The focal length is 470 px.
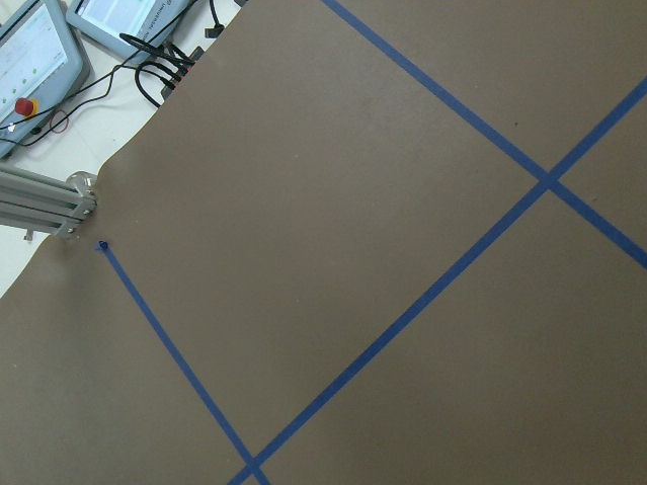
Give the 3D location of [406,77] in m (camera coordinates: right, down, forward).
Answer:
(0.084, -0.168, 0.474)

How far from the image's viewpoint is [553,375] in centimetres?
38.8

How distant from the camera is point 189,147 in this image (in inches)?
22.12

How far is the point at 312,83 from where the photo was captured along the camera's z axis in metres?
0.513

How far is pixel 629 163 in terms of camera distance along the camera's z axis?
1.279 feet

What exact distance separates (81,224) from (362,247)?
38.0cm

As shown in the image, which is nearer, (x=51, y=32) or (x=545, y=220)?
(x=545, y=220)

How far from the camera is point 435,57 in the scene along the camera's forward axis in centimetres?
46.5

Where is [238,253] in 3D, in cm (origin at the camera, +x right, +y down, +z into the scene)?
(-9.4, 1.2, 51.7)

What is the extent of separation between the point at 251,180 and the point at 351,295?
17.4cm

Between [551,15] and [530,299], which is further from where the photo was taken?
[551,15]

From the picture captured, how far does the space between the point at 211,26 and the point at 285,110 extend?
27.1cm

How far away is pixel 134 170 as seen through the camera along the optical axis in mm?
589

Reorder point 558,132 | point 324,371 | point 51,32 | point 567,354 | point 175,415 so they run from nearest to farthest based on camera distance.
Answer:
point 567,354 < point 558,132 < point 324,371 < point 175,415 < point 51,32

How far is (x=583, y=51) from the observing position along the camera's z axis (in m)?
0.415

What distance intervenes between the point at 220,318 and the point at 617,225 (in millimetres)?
391

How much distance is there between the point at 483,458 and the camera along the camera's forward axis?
1.308ft

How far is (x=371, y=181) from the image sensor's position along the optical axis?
1.548ft

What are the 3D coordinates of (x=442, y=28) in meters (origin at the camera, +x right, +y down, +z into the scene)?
(0.119, -0.214, 0.467)

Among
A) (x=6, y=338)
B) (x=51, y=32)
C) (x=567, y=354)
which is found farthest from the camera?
(x=51, y=32)

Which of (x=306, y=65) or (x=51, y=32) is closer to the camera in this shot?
(x=306, y=65)

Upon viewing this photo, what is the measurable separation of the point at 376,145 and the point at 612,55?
22.0 centimetres

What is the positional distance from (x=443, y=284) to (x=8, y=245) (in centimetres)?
76.1
